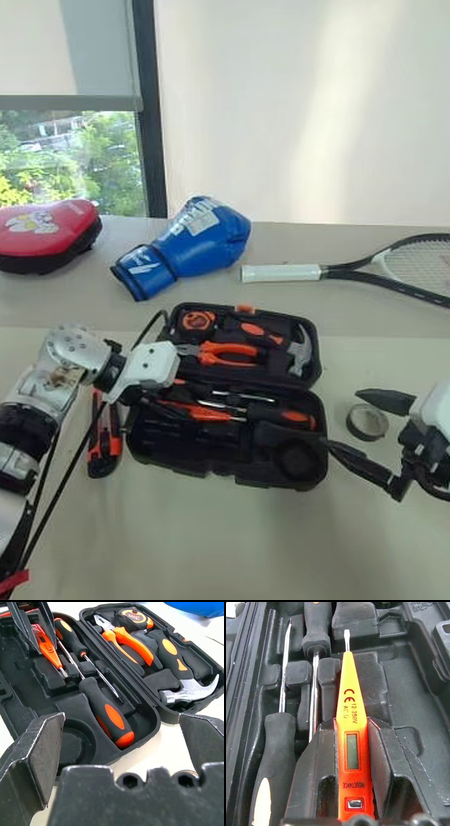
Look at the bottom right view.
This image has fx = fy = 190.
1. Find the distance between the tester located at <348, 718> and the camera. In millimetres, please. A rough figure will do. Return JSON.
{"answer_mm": 95}
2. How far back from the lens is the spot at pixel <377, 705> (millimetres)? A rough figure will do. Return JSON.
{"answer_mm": 105}
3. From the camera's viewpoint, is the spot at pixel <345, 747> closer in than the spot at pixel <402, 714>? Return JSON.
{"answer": true}
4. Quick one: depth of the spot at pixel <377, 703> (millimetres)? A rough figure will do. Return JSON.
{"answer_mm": 106}
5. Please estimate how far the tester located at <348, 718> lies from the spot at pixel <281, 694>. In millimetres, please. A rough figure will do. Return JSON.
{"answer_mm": 51}
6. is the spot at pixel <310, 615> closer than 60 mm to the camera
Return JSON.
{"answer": false}
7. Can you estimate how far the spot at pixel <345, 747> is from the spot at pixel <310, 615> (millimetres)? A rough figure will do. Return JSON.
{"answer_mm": 109}
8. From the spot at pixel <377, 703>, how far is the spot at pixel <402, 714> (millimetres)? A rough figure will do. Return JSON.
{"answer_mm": 23}
